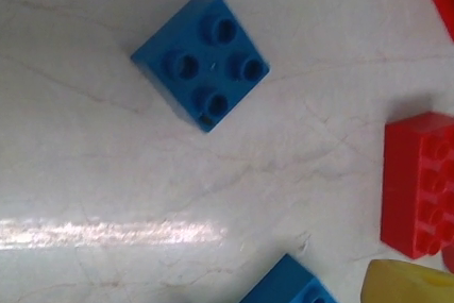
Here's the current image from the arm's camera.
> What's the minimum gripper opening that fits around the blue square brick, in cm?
Around 3.5cm, I'd say.
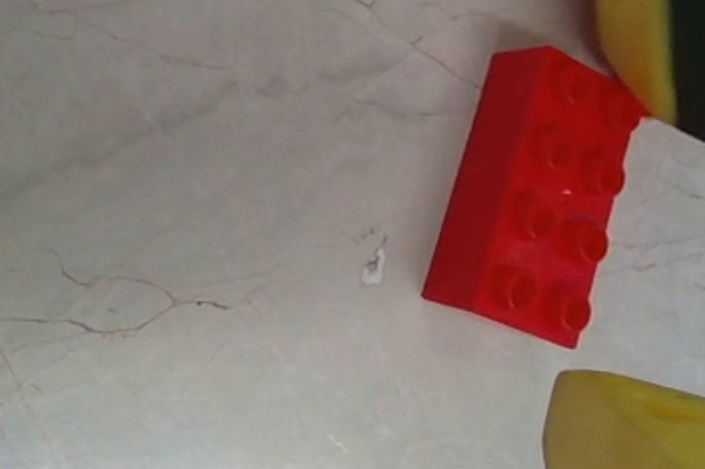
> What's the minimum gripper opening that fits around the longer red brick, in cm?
Around 3.6cm, I'd say.
